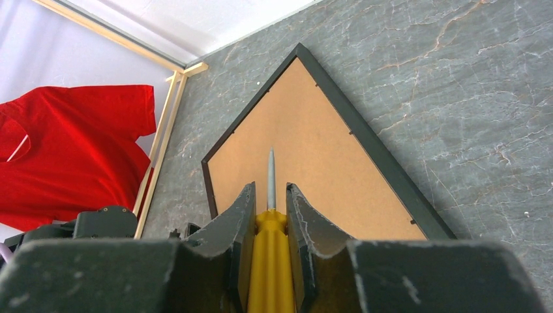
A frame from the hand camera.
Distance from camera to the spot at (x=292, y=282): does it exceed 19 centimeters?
no
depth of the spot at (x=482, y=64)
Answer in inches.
Close to 12.1 inches.
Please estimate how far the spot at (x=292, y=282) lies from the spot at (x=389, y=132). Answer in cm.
~32.1 centimeters
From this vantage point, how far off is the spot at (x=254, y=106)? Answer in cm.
56.8 centimeters or so.
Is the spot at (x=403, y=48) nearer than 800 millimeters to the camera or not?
yes
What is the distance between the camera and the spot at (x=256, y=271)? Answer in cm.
About 9.5 centimeters.
